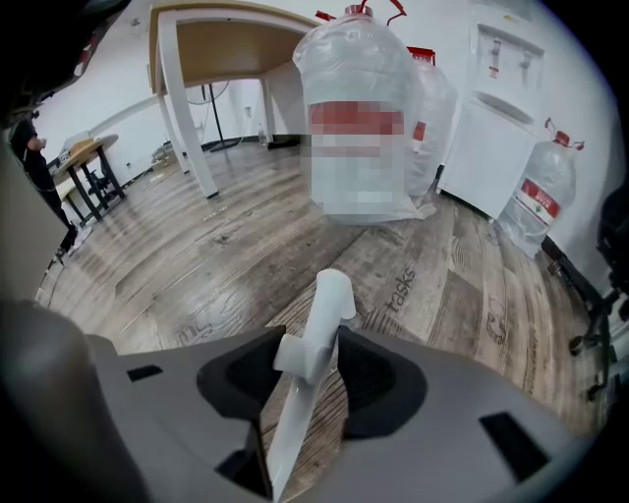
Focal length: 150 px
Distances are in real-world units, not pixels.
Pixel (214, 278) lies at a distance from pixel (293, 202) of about 28 centimeters.
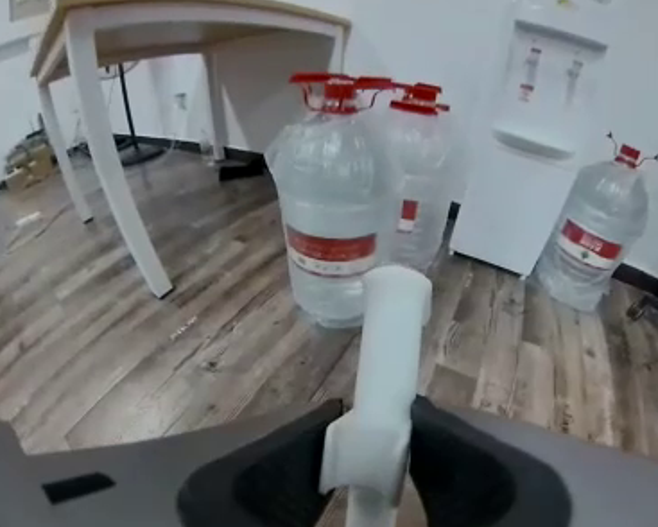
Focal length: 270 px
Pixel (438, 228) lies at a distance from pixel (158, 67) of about 225 centimeters.
